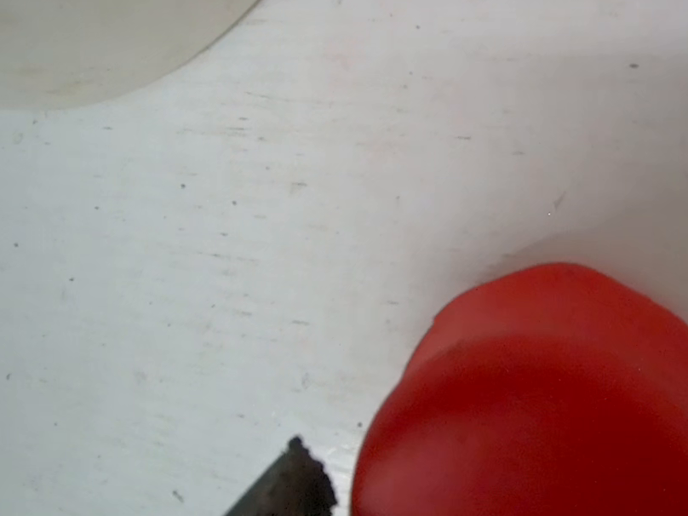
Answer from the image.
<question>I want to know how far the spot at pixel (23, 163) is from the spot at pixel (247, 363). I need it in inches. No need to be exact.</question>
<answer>Approximately 4 inches.</answer>
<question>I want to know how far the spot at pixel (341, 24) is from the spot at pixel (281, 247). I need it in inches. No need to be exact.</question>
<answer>Approximately 2 inches.</answer>
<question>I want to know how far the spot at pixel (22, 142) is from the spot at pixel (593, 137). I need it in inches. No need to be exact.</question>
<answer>Approximately 7 inches.</answer>
